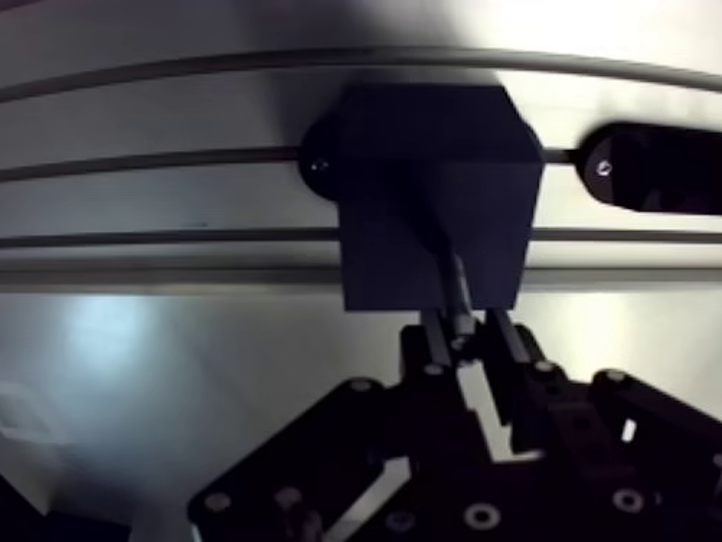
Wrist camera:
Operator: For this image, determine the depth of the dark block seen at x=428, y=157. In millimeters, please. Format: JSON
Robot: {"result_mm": 192}
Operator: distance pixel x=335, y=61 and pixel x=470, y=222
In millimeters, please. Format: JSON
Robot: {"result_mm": 97}
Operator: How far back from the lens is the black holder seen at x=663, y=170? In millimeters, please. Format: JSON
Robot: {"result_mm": 236}
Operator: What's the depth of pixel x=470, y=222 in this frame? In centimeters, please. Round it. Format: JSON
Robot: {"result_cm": 21}
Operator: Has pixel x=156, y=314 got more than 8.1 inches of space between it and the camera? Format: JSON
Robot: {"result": true}
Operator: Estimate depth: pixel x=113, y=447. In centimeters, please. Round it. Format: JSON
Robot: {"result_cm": 45}
